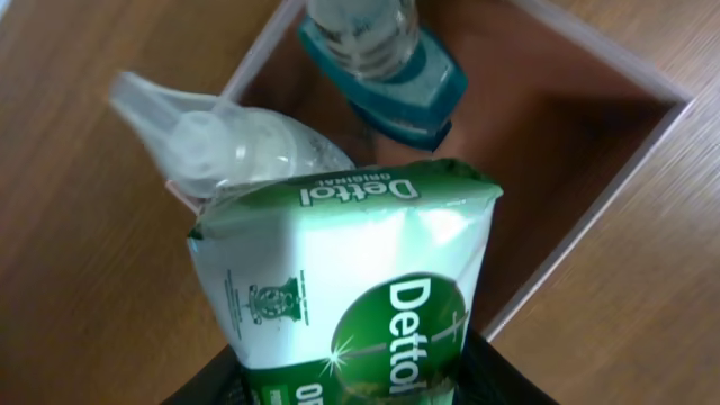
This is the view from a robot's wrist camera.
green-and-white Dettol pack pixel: x=350, y=280
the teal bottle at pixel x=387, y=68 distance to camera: 13.0 cm
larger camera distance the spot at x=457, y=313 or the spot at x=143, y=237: The spot at x=143, y=237
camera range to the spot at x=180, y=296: 31.8 cm
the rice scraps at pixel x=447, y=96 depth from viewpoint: Not in this picture
